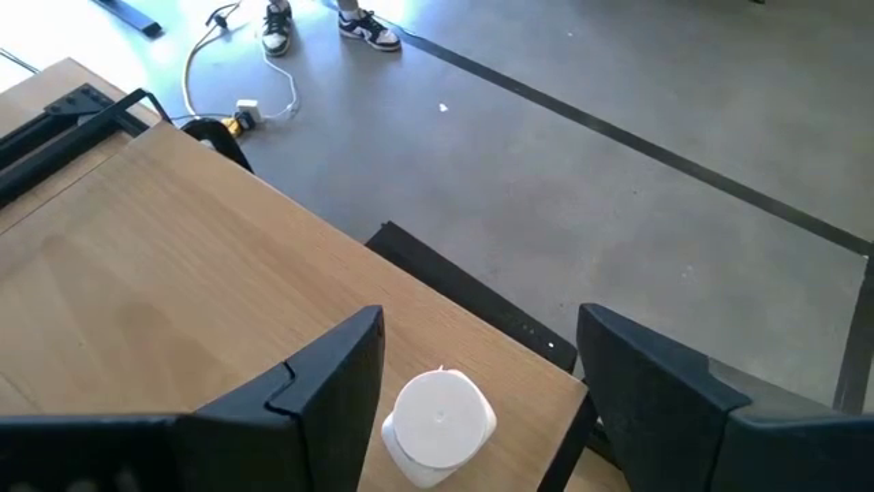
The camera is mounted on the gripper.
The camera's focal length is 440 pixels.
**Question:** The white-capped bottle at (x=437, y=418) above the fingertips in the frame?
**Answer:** No.

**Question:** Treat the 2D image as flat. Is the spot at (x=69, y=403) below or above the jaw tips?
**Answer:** Below.

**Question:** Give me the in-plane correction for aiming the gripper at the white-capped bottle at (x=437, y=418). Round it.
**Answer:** 0.01 metres left; 0.07 metres down.

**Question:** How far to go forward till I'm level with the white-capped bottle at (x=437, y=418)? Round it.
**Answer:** 0.05 metres.

